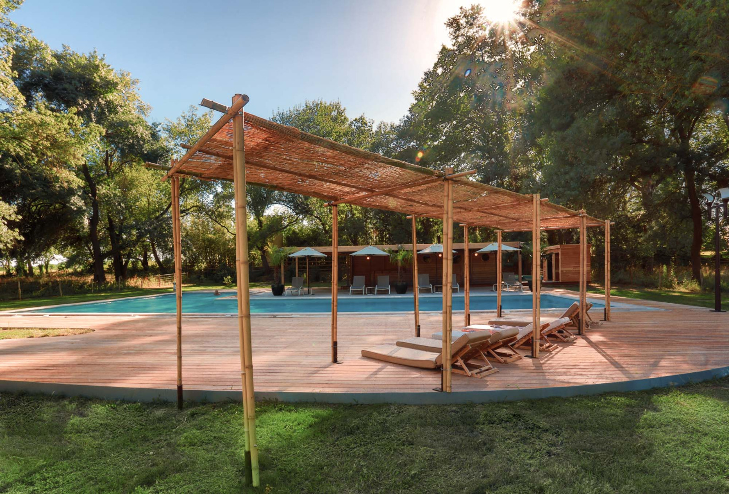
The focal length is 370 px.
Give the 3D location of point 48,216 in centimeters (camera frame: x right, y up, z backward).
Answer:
(-1850, 181, -2159)

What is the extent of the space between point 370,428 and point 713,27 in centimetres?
1121

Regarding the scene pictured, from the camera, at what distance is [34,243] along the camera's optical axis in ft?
69.9

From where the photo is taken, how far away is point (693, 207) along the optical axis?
16.5 meters

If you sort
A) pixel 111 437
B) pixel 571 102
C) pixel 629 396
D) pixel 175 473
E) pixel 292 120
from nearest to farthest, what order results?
1. pixel 175 473
2. pixel 111 437
3. pixel 629 396
4. pixel 571 102
5. pixel 292 120

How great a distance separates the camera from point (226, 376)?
4.52 m

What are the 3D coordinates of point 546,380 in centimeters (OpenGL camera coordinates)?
(212, -156, -431)

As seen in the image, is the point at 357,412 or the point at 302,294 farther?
the point at 302,294

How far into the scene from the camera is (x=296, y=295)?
17.1 m

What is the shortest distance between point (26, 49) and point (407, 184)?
2312 centimetres

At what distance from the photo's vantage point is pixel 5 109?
488 inches

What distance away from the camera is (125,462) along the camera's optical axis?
113 inches

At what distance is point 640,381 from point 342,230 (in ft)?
79.3

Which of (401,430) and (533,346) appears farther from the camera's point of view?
(533,346)

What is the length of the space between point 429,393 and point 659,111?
13.9 meters

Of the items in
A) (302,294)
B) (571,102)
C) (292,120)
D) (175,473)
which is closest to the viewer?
(175,473)

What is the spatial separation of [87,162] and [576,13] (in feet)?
84.7

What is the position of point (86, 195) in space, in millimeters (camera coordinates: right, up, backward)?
(-15604, 2920, -20734)

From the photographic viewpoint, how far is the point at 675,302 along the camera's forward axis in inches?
454

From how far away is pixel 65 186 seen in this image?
58.4ft

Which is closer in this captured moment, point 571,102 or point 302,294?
point 571,102

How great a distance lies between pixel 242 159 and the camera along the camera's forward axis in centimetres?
260

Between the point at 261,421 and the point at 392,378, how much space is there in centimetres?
159
